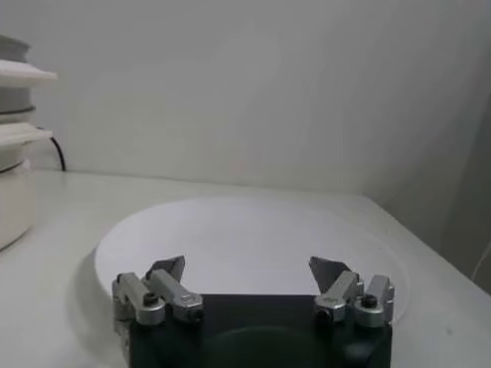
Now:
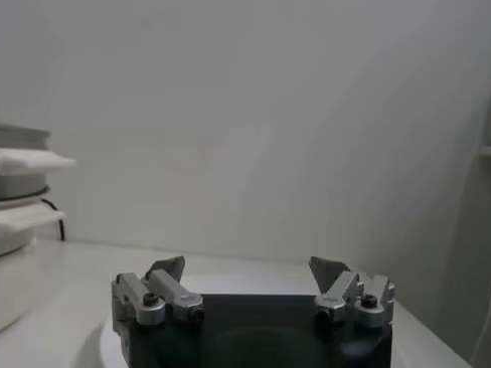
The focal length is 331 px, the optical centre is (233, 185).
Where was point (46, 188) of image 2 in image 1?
[32, 107]
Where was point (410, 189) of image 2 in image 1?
[424, 110]
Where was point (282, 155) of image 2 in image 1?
[287, 75]
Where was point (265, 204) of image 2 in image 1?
[269, 129]
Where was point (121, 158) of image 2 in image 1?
[115, 82]
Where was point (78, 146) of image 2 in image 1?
[69, 70]
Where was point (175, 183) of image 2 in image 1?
[174, 108]
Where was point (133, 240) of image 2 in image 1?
[134, 169]
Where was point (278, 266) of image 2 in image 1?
[282, 193]
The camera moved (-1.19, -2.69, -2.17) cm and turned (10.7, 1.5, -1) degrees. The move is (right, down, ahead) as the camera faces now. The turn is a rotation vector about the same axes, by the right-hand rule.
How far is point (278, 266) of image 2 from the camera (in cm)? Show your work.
Match in image 1: (282, 193)
Lens distortion: small
Corrected for the turn = (282, 193) rotated by (-10.7, -1.5, 1) degrees = (273, 257)
Shift in y = 257 - 266 = -9 px, too small to triangulate
Depth ≈ 67.2 cm
